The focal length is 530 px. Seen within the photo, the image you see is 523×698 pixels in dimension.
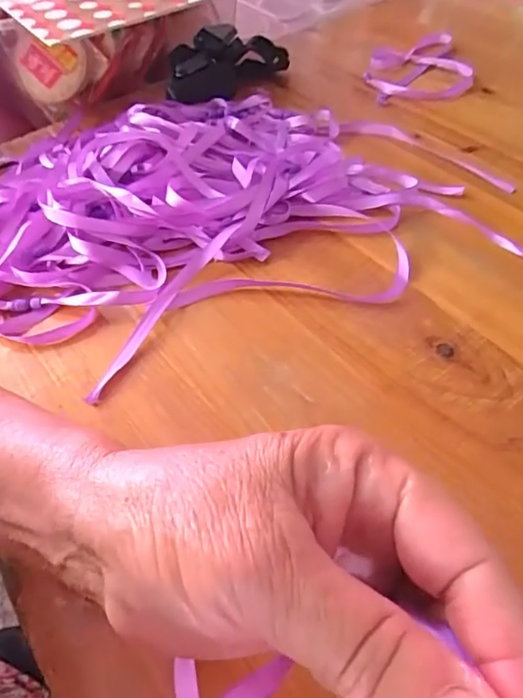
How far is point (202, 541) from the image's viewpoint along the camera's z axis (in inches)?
4.73

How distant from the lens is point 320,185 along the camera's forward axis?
41.9cm

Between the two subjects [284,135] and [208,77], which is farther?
[208,77]

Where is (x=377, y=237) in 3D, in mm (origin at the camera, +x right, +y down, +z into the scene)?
(89, -86, 405)

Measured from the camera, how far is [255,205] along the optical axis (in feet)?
1.322

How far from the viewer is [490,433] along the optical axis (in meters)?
0.294

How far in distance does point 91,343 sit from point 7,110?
43.5 centimetres

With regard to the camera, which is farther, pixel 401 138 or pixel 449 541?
pixel 401 138

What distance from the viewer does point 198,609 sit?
0.393ft

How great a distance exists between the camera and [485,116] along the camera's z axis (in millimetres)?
515

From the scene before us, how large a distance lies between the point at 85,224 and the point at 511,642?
0.363 metres

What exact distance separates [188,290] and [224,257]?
4.2cm

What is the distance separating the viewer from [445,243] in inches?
15.78

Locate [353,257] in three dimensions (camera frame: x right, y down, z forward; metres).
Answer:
(0.069, -0.068, 0.397)

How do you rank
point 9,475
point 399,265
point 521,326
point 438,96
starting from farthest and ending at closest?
1. point 438,96
2. point 399,265
3. point 521,326
4. point 9,475

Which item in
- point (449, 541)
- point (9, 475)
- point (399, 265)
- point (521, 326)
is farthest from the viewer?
point (399, 265)

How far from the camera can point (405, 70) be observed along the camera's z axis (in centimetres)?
59.8

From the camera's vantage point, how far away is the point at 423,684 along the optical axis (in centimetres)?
10.6

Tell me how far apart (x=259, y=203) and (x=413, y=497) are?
0.313 metres

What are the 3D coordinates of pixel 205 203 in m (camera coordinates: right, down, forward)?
(-0.042, -0.111, 0.403)

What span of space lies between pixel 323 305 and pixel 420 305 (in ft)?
0.215

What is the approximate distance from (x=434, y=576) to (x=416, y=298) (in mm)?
263

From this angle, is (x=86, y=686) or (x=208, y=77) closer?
(x=86, y=686)
